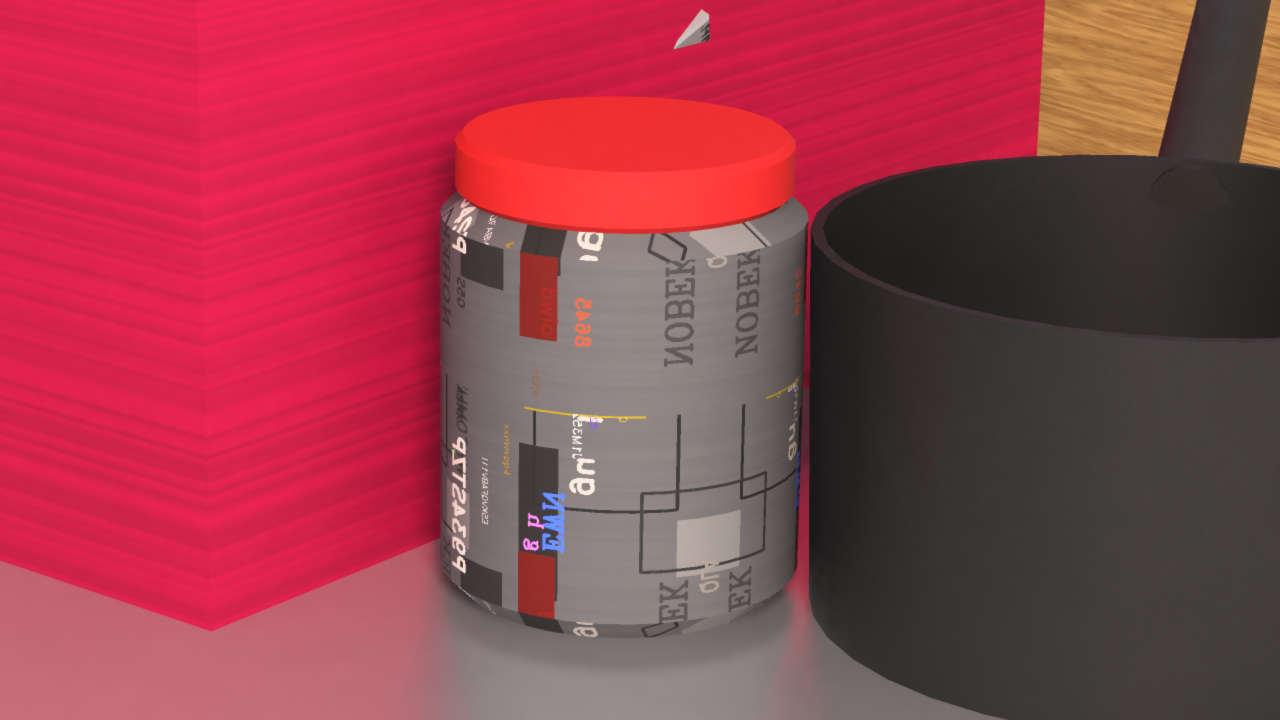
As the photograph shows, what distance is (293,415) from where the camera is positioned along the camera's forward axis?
0.81 metres

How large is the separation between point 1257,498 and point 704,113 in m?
0.18

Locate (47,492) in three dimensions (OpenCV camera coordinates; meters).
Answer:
(-0.148, 0.033, 0.828)

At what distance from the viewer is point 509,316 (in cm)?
78.1

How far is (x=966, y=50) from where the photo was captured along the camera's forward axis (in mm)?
1029

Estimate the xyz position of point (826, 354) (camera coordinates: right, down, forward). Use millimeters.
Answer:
(44, -1, 786)

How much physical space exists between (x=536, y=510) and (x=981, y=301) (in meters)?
0.15

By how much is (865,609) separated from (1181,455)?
0.09 m

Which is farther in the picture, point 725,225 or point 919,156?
point 919,156

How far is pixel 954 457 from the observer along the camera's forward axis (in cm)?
74.8

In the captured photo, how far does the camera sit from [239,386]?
31.22 inches

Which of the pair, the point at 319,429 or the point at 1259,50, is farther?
the point at 1259,50

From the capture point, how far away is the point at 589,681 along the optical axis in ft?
2.55

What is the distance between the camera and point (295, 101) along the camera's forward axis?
31.07 inches

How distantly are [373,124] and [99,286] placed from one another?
0.08 metres

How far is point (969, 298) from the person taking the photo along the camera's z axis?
2.879 ft

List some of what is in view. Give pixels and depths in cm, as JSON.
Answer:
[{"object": "jar", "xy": [621, 364], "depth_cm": 77.5}]

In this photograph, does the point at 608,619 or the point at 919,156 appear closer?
the point at 608,619
